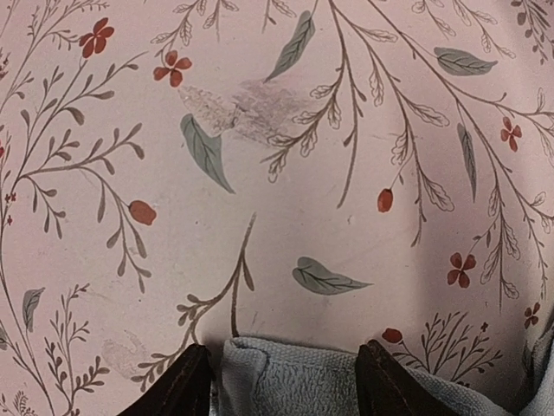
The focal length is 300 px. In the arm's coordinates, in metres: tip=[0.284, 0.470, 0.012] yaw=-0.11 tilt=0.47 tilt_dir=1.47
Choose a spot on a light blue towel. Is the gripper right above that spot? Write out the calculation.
Light blue towel: at (270, 379)
Where the gripper would land: (282, 356)
Offset right in the image ≈ -0.005 m
Offset up in the image ≈ -0.010 m
Image right, in the arm's axes = (cos(yaw), sin(yaw)) = (cos(-0.11), sin(-0.11)) = (0.994, -0.110)
Image up, in the arm's axes = (-sin(yaw), cos(yaw)) = (0.110, 0.994)
Move = offset right × image right + offset up × image up = -0.005 × (0.994, -0.110) + (-0.010) × (0.110, 0.994) = (-0.006, -0.009) m
Goal = tip + move = (0.284, 0.470) + (-0.006, -0.009) = (0.278, 0.461) m
Distance to move = √((-0.006)² + (-0.009)²) = 0.011 m
Lined up (within 0.02 m)? 0.011 < 0.02, so yes
